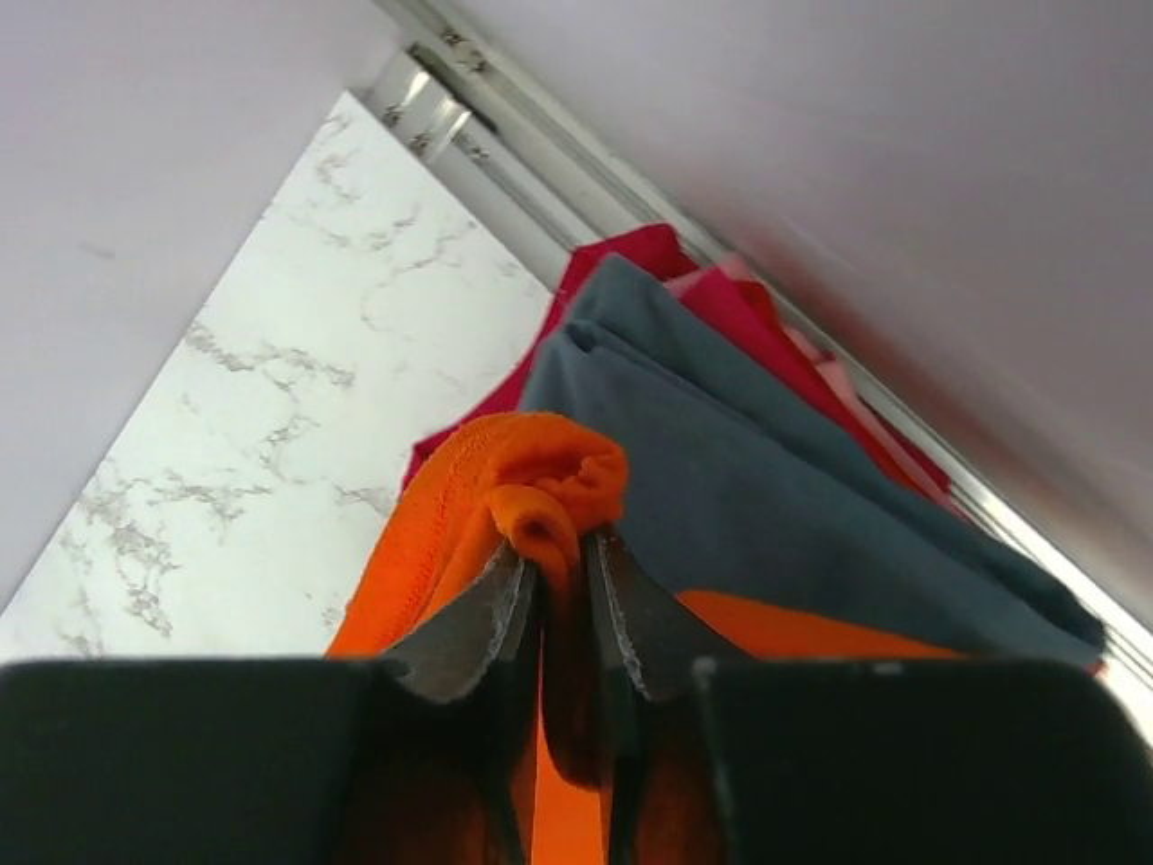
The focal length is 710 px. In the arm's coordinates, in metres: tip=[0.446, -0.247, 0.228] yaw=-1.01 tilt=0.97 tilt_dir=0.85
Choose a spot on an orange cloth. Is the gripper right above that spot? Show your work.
Orange cloth: at (534, 482)
Going straight down, the gripper lands at: (683, 505)
Offset right in the picture ~ 0.002 m
Offset up in the picture ~ 0.011 m
Picture right, in the arm's axes = (cos(yaw), sin(yaw)) = (cos(-1.01), sin(-1.01)) = (0.532, -0.847)
Picture up, in the arm's axes = (-sin(yaw), cos(yaw)) = (0.847, 0.532)
Move = offset right * picture right + offset up * picture up = 0.002 * (0.532, -0.847) + 0.011 * (0.847, 0.532) = (0.010, 0.004) m
Target = tip + move = (0.446, -0.247) + (0.010, 0.004) = (0.456, -0.243) m
Length of the move = sqrt(0.010**2 + 0.004**2) = 0.011 m
Lined up (within 0.02 m)? 0.011 < 0.02, so yes
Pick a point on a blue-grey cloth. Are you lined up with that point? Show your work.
Blue-grey cloth: at (753, 500)
Going straight down, the gripper lands at: (683, 505)
Offset right in the picture ~ 0.025 m
Offset up in the picture ~ 0.003 m
Picture right, in the arm's axes = (cos(yaw), sin(yaw)) = (cos(-1.01), sin(-1.01)) = (0.532, -0.847)
Picture up, in the arm's axes = (-sin(yaw), cos(yaw)) = (0.847, 0.532)
Move = offset right * picture right + offset up * picture up = 0.025 * (0.532, -0.847) + 0.003 * (0.847, 0.532) = (0.016, -0.020) m
Target = tip + move = (0.446, -0.247) + (0.016, -0.020) = (0.462, -0.267) m
Length of the move = sqrt(0.016**2 + (-0.020)**2) = 0.026 m
Lined up (within 0.02 m)? 0.026 >= 0.02, so no
